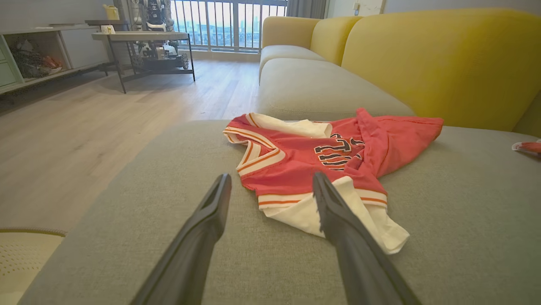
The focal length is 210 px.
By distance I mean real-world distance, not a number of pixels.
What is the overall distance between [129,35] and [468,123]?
6.871 ft

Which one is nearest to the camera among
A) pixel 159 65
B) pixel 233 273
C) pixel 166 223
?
pixel 233 273

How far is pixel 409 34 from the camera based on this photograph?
2.672ft

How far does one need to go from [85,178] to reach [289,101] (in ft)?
2.975

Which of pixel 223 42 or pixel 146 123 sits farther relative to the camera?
pixel 223 42

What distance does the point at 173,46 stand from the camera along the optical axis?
248.5cm

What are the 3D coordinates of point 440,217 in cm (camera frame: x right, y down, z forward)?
(21.0, 8.7, 24.3)

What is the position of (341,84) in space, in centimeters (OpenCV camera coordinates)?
(32.6, -27.8, 91.5)

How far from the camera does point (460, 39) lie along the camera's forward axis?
1.944ft

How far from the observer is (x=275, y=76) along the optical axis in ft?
3.290

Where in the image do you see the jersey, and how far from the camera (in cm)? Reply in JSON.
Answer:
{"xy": [321, 157], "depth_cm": 33.2}

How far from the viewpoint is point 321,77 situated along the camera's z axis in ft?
3.234

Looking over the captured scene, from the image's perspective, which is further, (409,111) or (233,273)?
(409,111)

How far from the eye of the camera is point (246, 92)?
1.897m

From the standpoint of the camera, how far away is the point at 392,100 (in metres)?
0.780

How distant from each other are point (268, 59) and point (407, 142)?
4.810ft

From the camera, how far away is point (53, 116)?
1302 mm

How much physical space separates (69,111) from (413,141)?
76.62 inches
